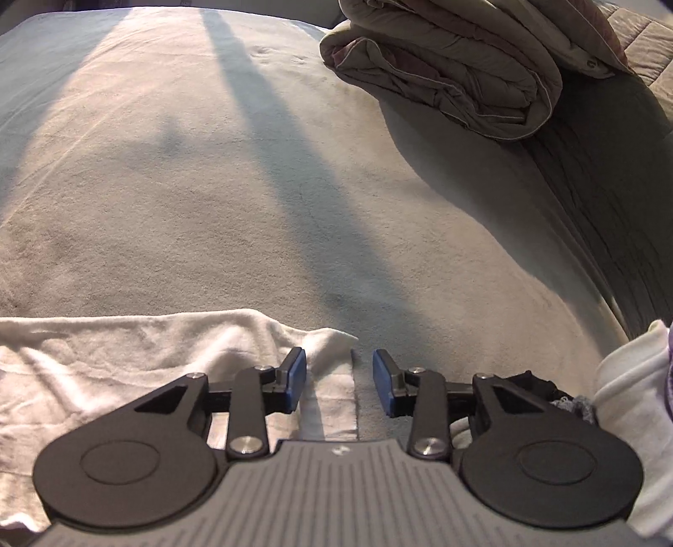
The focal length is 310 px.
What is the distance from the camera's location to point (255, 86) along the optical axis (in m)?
0.36

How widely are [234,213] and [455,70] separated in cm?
54.8

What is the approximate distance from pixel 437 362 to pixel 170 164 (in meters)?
0.26

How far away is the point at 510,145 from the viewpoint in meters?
0.57

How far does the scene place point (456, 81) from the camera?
1.652 ft

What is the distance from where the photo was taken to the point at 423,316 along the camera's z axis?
0.725 ft

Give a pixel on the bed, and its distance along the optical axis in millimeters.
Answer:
(210, 189), 224 millimeters

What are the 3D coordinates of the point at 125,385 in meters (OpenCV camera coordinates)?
(-0.111, 0.055, 0.130)

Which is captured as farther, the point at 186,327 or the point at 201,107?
the point at 201,107

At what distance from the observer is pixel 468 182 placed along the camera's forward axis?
0.38 metres

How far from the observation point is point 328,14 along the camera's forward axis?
1438mm

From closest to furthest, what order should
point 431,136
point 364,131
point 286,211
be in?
1. point 286,211
2. point 364,131
3. point 431,136

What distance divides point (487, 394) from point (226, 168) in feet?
0.82

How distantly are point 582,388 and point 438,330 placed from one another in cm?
19.0

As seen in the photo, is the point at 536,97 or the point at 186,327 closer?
the point at 186,327

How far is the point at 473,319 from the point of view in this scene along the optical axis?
0.23 meters

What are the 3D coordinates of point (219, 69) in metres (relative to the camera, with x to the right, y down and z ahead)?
(-0.179, -0.318, 0.370)

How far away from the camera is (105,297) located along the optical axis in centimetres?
14.9
